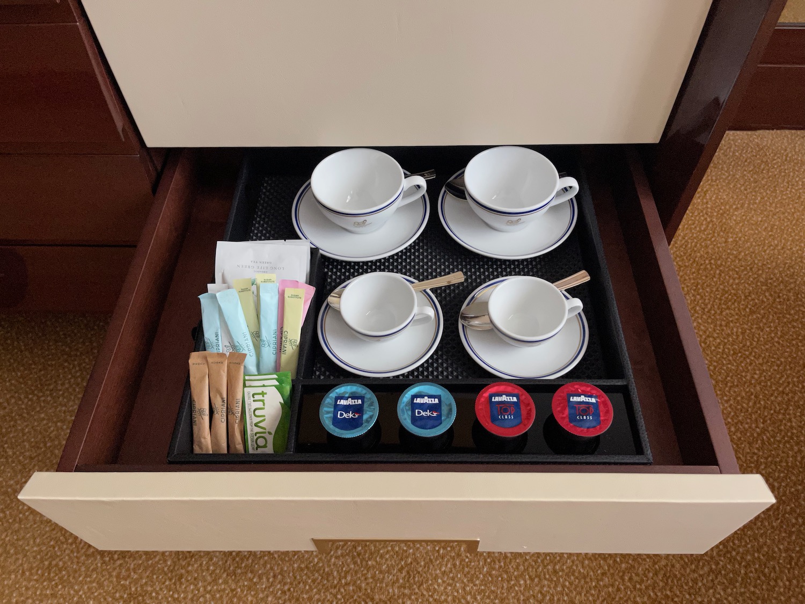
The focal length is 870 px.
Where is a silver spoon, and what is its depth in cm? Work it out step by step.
Pixel: (415, 286)
Edges: (327, 299), (462, 277)
Span in pixels = sqrt((462 - 327)^2 + (299 - 277)^2) = 137 px
Real span ≈ 12.3 cm
Distance = focal length * real span / span in pixels = 870 * 12.3 / 137 = 78.1 cm
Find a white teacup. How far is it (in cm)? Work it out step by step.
Pixel: (362, 188)
Edges: (310, 187), (424, 190)
Span in pixels = sqrt((424 - 310)^2 + (190 - 187)^2) = 114 px
Real span ≈ 10.9 cm
Distance = focal length * real span / span in pixels = 870 * 10.9 / 114 = 83.2 cm
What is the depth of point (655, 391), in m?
0.746
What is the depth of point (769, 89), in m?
1.039
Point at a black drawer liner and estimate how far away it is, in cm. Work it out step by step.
Pixel: (450, 357)
Edges: (212, 260), (627, 365)
Span in pixels = sqrt((627 - 212)^2 + (365 - 260)^2) = 428 px
Real span ≈ 37.4 cm
Distance = focal length * real span / span in pixels = 870 * 37.4 / 428 = 76.0 cm
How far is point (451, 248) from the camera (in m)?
0.827
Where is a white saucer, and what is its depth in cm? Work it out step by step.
Pixel: (500, 241)
Edges: (443, 223), (568, 234)
Span in pixels = sqrt((568 - 443)^2 + (234 - 223)^2) = 125 px
Real span ≈ 11.8 cm
Distance = focal length * real span / span in pixels = 870 * 11.8 / 125 = 82.1 cm
